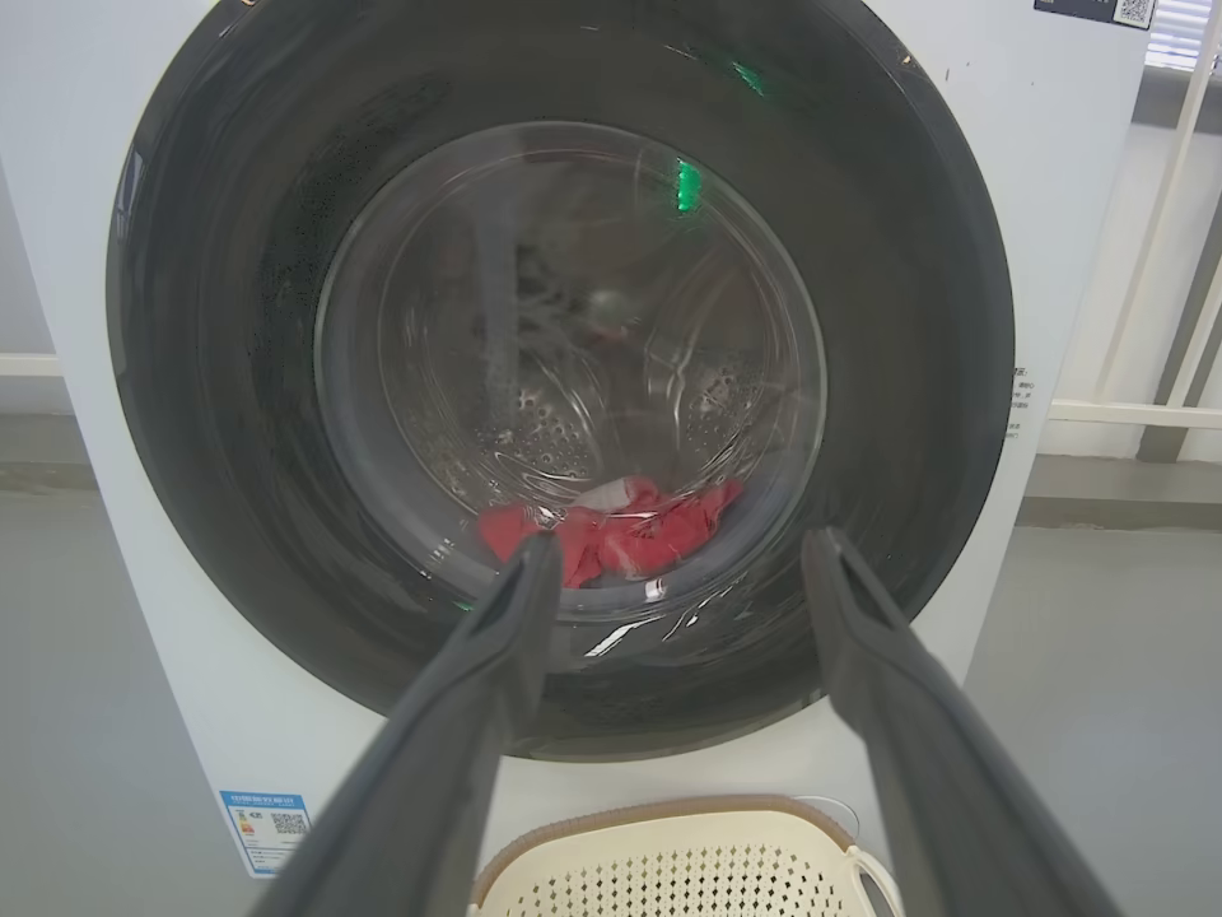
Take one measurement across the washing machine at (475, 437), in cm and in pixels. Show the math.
Real size ≈ 59.4 cm
Endpoints: (85, 437), (1036, 437)
Size in the image = 1036 − 85 = 951 px
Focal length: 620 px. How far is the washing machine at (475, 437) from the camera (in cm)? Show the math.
Distance = focal length × real size ÷ size in the image = 620 × 59.4 ÷ 951 = 38.7 cm
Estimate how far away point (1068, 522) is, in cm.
136.9
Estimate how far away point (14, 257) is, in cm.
110.6
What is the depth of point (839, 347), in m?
0.358
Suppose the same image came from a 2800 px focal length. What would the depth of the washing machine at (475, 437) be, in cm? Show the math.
Distance = focal length × real size ÷ size in the image = 2800 × 59.4 ÷ 951 = 174.9 cm
